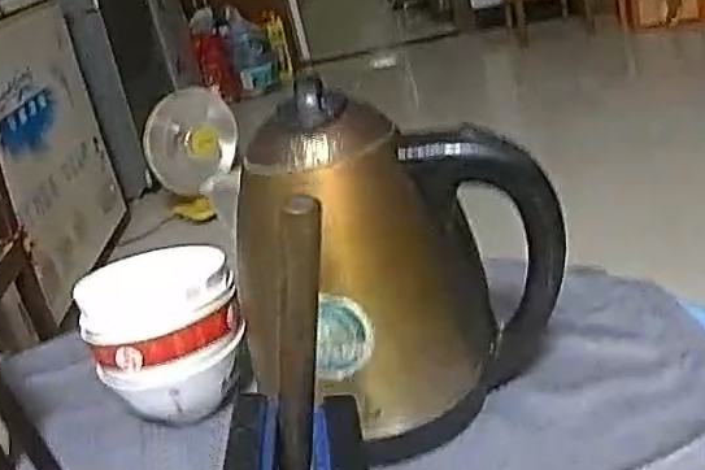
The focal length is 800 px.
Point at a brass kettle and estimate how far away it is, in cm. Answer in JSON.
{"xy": [404, 320], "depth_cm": 45.3}
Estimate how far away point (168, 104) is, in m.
2.614
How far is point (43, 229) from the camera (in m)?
2.144
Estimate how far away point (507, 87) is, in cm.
330.9
